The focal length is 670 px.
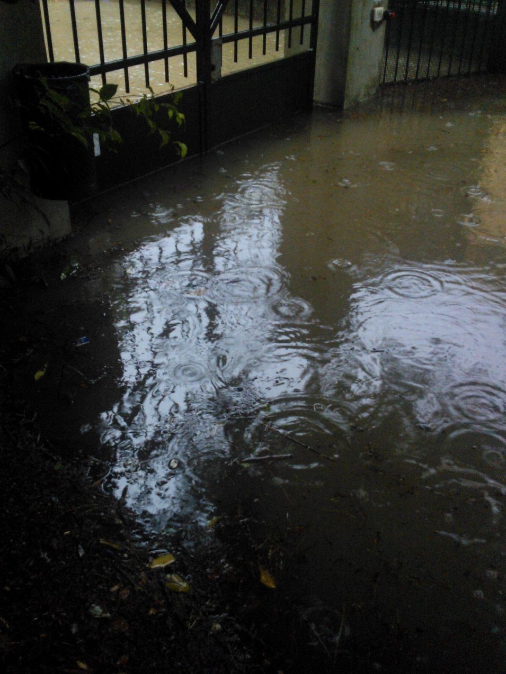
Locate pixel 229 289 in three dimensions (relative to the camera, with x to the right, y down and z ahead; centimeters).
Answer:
(-16, -34, 468)

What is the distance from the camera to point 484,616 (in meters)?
2.62

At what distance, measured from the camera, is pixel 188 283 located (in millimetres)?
4728

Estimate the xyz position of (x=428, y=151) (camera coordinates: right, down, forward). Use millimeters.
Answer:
(1878, -1983, 7182)

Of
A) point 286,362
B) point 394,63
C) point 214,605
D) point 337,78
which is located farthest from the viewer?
point 394,63

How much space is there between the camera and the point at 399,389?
3.76m

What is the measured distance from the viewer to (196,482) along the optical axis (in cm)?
315

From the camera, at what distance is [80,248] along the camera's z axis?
517 cm

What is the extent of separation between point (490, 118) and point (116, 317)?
20.0 ft

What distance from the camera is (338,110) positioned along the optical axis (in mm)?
8506

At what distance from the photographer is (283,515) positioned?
3.00m

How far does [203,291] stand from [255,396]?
4.02 ft

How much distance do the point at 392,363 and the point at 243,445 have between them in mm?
1128

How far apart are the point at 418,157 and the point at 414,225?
175 cm

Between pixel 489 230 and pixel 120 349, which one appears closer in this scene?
pixel 120 349

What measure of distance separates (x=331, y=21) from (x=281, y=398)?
6.04 metres

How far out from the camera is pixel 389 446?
338cm

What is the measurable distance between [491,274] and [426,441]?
201 centimetres

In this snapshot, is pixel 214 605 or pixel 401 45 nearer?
pixel 214 605

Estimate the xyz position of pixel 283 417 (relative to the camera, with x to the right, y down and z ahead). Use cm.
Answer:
(16, 42, 353)

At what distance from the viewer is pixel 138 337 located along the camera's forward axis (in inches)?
163

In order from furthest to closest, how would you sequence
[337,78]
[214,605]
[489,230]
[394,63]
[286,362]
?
[394,63] → [337,78] → [489,230] → [286,362] → [214,605]

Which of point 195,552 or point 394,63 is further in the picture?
point 394,63
